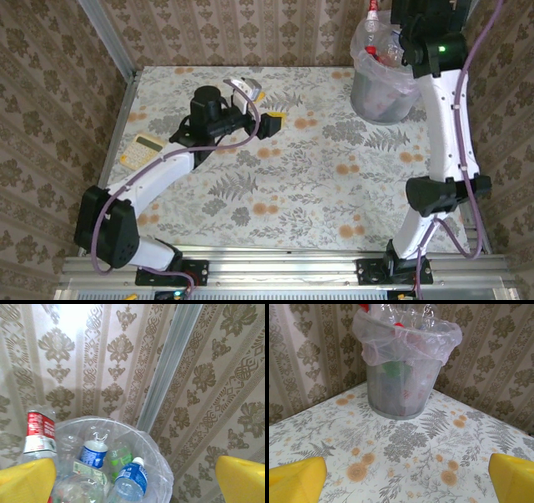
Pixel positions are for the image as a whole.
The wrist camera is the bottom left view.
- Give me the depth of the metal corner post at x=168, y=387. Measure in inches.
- 19.5 in.
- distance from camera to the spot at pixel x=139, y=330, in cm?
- 38.3 cm.
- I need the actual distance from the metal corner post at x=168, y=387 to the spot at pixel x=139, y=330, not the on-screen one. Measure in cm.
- 19.0 cm.
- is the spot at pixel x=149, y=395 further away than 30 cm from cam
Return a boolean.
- True
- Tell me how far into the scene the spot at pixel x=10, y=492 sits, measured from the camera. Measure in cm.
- 6.1 cm.
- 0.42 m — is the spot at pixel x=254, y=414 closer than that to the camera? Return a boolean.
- True
